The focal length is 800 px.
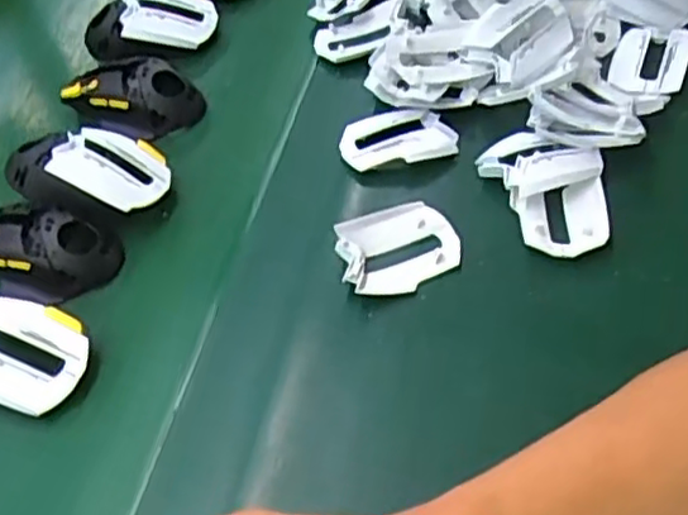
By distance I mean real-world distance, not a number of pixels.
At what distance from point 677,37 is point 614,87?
0.060 meters

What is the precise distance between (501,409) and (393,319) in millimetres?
86

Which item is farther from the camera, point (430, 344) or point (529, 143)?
point (529, 143)

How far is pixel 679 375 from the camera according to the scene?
39.1 centimetres

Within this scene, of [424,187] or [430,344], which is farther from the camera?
[424,187]

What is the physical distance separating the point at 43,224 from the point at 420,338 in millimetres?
266

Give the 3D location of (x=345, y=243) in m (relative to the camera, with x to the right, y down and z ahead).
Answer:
(0.001, -0.009, 0.520)

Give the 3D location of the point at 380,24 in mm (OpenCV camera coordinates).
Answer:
(30, -195, 670)

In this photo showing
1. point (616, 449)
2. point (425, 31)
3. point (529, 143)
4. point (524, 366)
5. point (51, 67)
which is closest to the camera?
point (616, 449)

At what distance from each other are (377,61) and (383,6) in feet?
0.336

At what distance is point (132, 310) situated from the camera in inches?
21.28

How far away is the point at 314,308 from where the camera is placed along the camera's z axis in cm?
50.6

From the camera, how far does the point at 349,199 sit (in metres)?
0.568

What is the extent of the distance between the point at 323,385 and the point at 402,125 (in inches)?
8.14

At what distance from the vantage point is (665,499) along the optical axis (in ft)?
1.216

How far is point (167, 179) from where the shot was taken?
57.9cm

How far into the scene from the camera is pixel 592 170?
1.759 feet

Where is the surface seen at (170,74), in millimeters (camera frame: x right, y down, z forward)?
(-138, -146, 640)

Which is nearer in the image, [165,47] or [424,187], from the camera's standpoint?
[424,187]

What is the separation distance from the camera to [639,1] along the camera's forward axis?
2.031 ft

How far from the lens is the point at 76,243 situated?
54.1 cm

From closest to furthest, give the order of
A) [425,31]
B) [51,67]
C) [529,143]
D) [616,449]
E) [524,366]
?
[616,449]
[524,366]
[529,143]
[425,31]
[51,67]

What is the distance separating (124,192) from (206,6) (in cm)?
23.0
